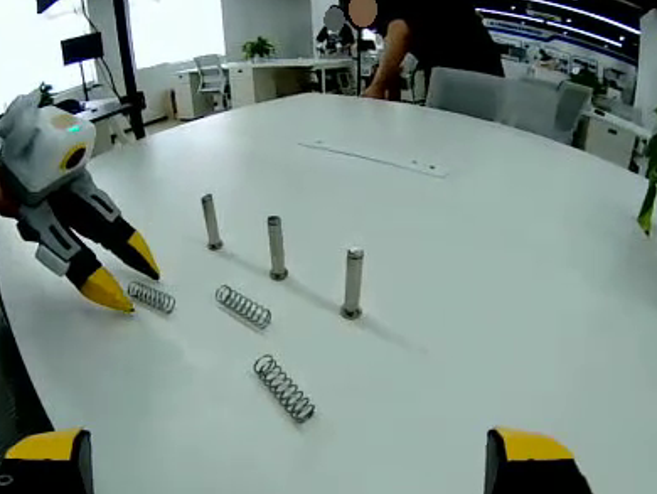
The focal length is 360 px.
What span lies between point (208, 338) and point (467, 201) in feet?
1.24

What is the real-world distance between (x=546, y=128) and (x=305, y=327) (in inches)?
40.34

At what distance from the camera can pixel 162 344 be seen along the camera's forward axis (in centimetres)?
24.4

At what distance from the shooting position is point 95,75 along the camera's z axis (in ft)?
10.95

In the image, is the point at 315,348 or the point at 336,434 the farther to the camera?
the point at 315,348

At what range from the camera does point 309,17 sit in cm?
565.6

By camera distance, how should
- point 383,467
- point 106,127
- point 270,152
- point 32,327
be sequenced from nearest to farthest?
point 383,467 → point 32,327 → point 270,152 → point 106,127

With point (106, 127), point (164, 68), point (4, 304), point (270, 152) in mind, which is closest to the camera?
point (4, 304)

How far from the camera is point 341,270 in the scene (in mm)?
329

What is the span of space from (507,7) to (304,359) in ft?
24.01

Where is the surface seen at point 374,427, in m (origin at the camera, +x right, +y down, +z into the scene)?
(0.030, 0.107, 0.193)

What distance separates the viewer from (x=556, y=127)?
0.88 metres

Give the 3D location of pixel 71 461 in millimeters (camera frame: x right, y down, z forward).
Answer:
(-70, 59, 65)

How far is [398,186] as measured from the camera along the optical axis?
49.9 centimetres

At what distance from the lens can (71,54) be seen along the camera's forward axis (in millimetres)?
2834

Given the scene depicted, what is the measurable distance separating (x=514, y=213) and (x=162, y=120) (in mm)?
5023

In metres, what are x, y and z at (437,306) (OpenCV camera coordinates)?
(0.092, 0.048, 0.287)

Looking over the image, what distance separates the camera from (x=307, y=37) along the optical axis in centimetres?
577.1

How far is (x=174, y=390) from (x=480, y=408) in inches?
8.08

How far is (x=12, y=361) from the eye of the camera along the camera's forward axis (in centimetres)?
21.2

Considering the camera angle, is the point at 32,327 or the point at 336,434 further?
the point at 32,327

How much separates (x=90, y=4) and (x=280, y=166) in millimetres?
4730
